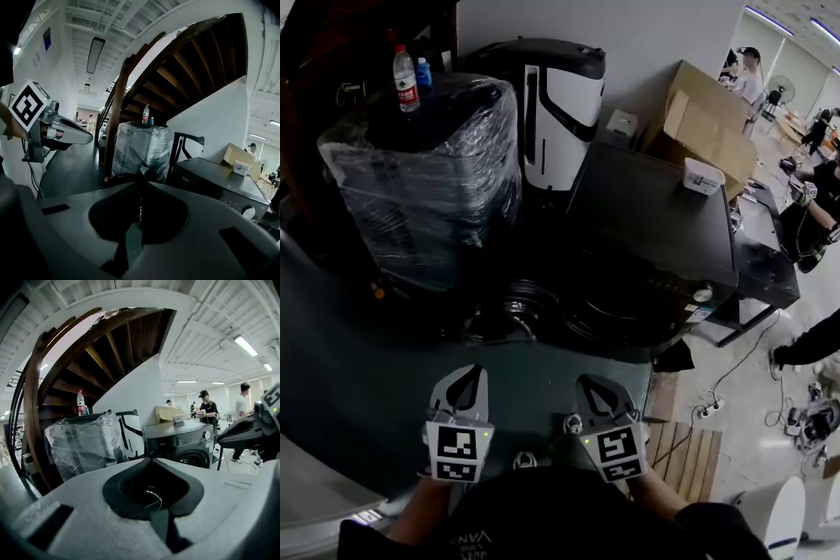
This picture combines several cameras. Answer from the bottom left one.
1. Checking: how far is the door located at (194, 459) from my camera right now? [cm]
59.4 centimeters.
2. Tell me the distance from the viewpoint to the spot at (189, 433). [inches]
21.4 inches.
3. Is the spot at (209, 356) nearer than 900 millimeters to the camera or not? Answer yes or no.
No.
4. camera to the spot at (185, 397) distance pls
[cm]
517.0 centimeters.
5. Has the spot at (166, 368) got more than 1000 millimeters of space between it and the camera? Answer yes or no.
Yes.
